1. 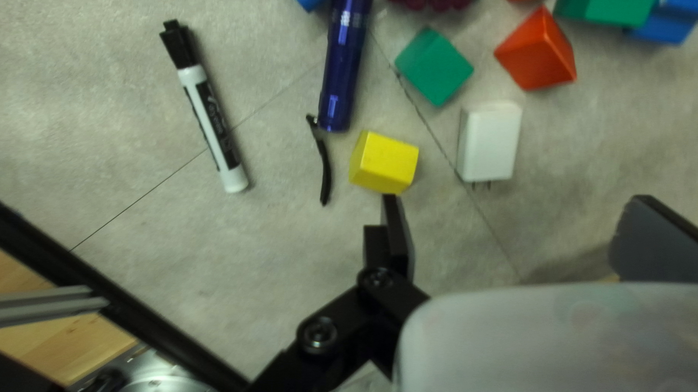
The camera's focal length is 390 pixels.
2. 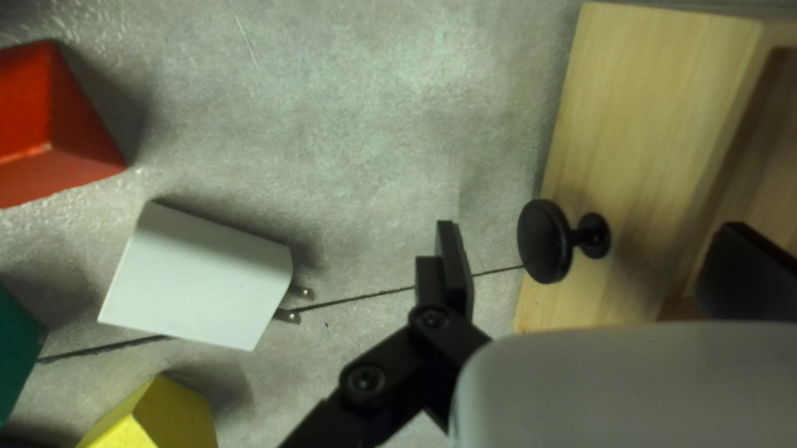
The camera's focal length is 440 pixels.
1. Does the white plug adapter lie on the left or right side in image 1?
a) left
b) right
b
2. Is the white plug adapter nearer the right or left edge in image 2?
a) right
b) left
b
